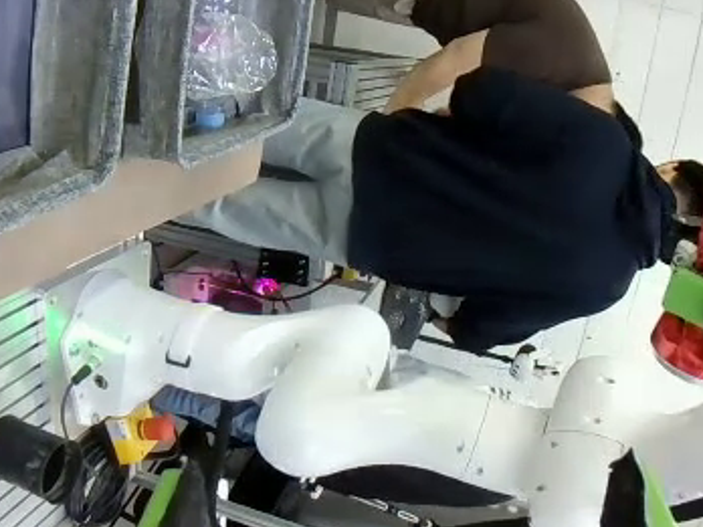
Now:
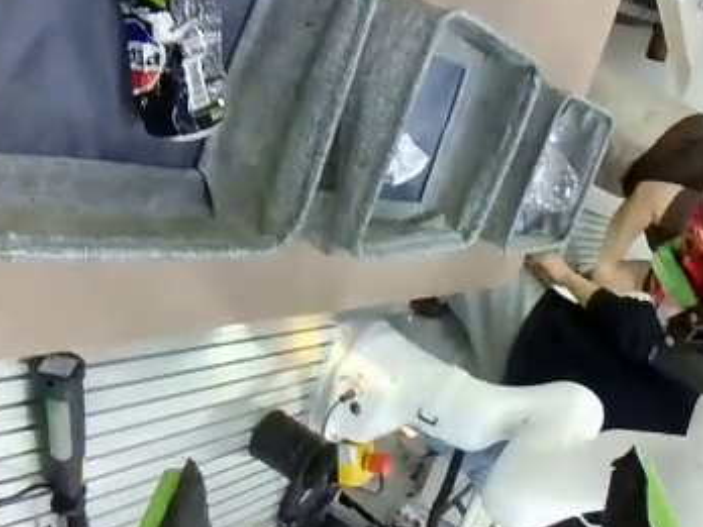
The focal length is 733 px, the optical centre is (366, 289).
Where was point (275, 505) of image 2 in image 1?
[59, 508]
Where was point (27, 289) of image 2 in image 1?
out of view
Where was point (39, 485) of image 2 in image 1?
out of view
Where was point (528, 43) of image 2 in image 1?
out of view
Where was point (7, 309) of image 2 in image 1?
out of view
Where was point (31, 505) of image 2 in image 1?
out of view
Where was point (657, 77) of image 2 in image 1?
out of view
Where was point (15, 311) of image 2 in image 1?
out of view
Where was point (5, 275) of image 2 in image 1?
out of view
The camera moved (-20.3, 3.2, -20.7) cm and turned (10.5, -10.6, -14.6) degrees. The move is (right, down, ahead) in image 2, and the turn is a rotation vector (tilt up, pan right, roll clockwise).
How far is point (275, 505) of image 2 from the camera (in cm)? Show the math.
Match in image 1: (59, 508)
Lens distortion: too large to triangulate
Depth by eye ≈ 117.9 cm
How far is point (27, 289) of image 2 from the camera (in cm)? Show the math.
Match in image 1: out of view, so can't triangulate
Depth by eye ≈ 42.8 cm
